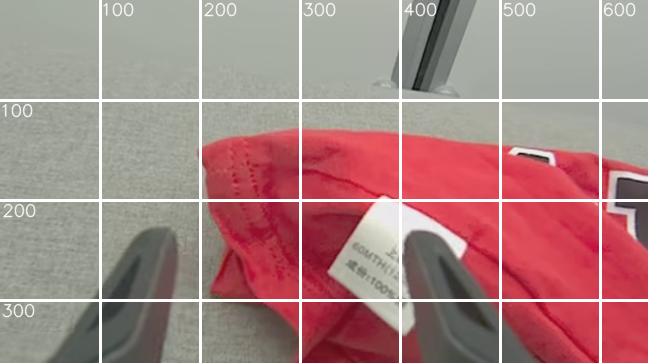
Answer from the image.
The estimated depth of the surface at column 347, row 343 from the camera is 7 in.
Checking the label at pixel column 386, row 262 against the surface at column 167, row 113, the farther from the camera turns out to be the surface at column 167, row 113.
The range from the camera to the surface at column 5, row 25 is 25 in.
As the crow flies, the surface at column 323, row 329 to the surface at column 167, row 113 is 7 in.
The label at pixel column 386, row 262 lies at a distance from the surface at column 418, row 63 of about 24 in.
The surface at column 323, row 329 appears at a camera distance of 7 in.
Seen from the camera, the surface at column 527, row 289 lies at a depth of 6 in.
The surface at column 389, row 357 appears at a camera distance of 7 in.
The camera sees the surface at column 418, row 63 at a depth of 29 in.
